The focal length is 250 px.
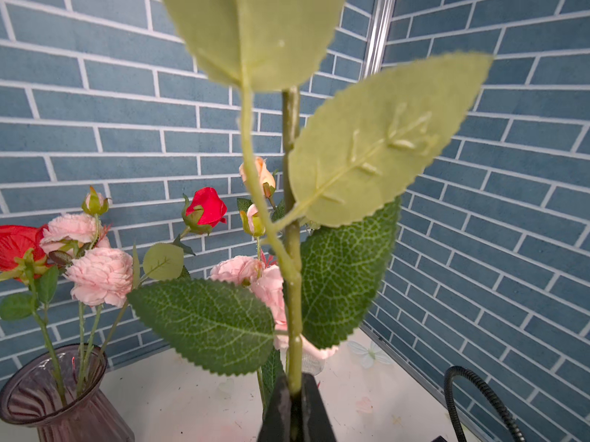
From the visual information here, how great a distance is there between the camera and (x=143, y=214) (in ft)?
1.552

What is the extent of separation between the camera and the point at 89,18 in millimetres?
350

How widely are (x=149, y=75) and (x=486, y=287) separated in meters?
0.711

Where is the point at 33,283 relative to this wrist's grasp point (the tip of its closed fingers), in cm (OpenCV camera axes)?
(-34.3, 2.1, 22.7)

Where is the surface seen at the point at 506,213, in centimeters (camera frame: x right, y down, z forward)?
(38.5, -1.1, 45.2)

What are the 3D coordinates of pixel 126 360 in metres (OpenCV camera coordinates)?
(-0.379, 0.294, 0.539)

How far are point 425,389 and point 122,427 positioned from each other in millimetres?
620

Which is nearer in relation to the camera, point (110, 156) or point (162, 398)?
point (110, 156)

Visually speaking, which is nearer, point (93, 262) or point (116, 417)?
point (93, 262)

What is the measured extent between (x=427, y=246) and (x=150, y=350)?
2.292 feet

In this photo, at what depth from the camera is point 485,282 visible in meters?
0.492

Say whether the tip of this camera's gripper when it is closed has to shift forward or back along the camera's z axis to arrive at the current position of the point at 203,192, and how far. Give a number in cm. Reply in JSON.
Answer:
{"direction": "forward", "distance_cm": 25.5}

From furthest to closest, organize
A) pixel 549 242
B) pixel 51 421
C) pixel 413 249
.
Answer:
pixel 413 249 > pixel 549 242 > pixel 51 421

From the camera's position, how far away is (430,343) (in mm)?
606

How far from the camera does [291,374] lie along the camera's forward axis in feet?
0.266

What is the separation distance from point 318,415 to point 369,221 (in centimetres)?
5.3

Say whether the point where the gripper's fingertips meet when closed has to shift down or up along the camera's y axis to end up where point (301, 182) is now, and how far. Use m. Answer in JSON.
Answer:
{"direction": "up", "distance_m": 0.066}

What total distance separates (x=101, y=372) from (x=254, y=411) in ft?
0.956

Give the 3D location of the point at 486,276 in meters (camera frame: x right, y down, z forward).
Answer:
(0.383, 0.104, 0.489)

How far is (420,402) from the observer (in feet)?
1.725

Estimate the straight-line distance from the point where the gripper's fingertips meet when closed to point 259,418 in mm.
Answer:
482

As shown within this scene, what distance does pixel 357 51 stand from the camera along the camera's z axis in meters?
0.608

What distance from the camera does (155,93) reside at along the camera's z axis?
41.8cm

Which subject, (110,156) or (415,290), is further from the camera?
(415,290)

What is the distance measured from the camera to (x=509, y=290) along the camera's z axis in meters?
0.462

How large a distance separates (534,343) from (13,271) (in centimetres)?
82.8

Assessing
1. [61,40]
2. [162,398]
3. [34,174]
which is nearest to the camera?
[61,40]
